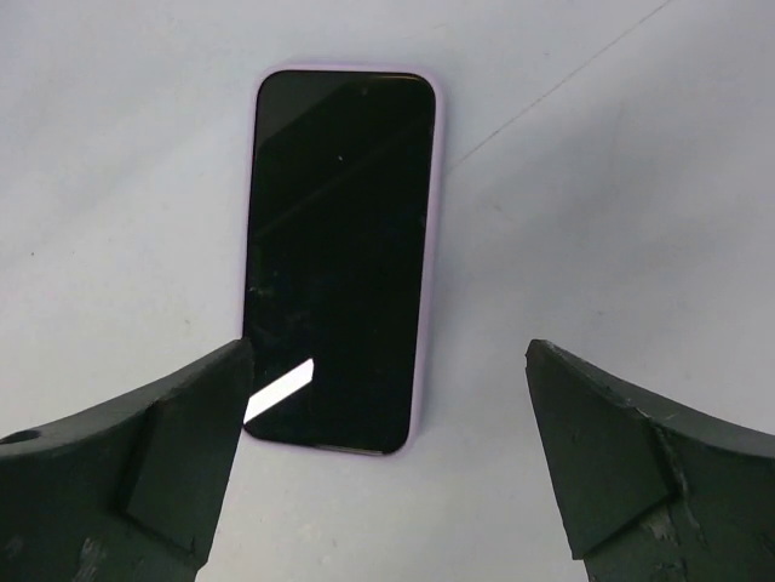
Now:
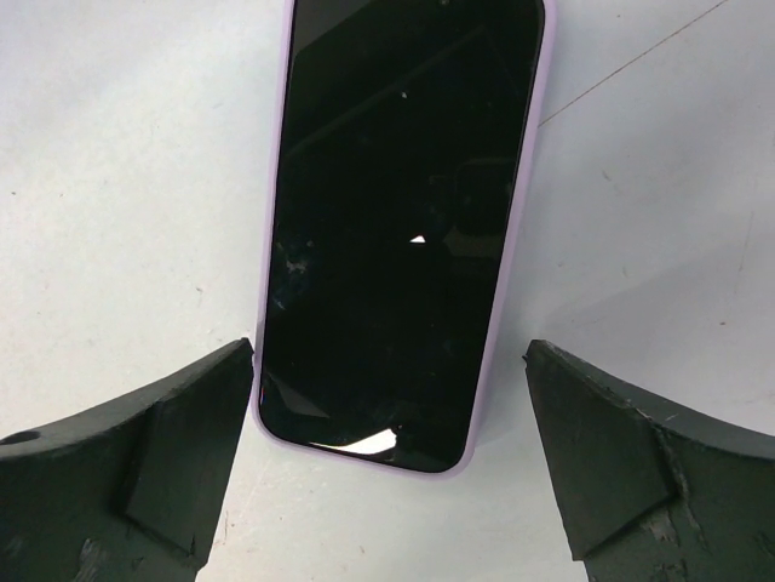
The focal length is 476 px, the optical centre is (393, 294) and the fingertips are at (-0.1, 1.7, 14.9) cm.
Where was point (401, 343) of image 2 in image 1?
[352, 350]
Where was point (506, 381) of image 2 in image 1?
[439, 377]
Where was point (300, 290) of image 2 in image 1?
[269, 311]
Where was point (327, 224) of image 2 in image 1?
[287, 259]
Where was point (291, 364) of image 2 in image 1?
[264, 372]
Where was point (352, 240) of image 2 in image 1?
[308, 270]
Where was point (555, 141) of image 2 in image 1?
[457, 186]
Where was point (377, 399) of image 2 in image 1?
[336, 396]
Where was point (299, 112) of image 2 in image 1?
[263, 177]
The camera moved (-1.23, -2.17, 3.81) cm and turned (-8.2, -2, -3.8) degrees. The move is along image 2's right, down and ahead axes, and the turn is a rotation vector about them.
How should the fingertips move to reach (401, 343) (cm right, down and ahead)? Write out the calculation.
In image 1: (352, 350)
Lens distortion: small
With the camera's turn undone = (352, 350) rotated by (8.2, 2, 3.8) degrees = (368, 279)
Parallax in y = 279 - 343 = -64 px
Pixels from centre = 279 - 294 = -15 px
Depth = (focal length * move down - pixels from centre * move ahead) / parallax = (476 * (-2.17) - (-15) * 3.81) / (-64) = (-1032.92 - (-57.15)) / (-64) = -975.77 / (-64) = 15.2 cm
Right of the camera = (x - centre x) * depth / focal length = (401 - 393) * 15.2 / 476 = 0.3 cm
Down from the camera = (y - centre y) * depth / focal length = (343 - 294) * 15.2 / 476 = 1.6 cm
Offset = (right, down, depth) - fingertips = (0.3, 1.6, 15.2) - (-0.1, 1.7, 14.9) = (0.4, -0.1, 0.3) cm
If I closed now, would that point be between the fingertips? yes
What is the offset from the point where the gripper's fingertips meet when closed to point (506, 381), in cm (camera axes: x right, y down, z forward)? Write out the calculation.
In image 1: (439, 377)
Lens distortion: small
With the camera's turn undone = (439, 377) rotated by (8.2, 2, 3.8) degrees = (452, 312)
Parallax in y = 312 - 381 = -69 px
Pixels from centre = 312 - 294 = 18 px
Depth = (focal length * move down - pixels from centre * move ahead) / parallax = (476 * (-2.17) - 18 * 3.81) / (-69) = (-1032.92 - 68.58) / (-69) = -1101.5 / (-69) = 16.0 cm
Right of the camera = (x - centre x) * depth / focal length = (506 - 393) * 16.0 / 476 = 3.8 cm
Down from the camera = (y - centre y) * depth / focal length = (381 - 294) * 16.0 / 476 = 2.9 cm
Offset = (right, down, depth) - fingertips = (3.8, 2.9, 16.0) - (-0.1, 1.7, 14.9) = (3.9, 1.2, 1.1) cm
If I closed now, would that point be between the fingertips? maybe
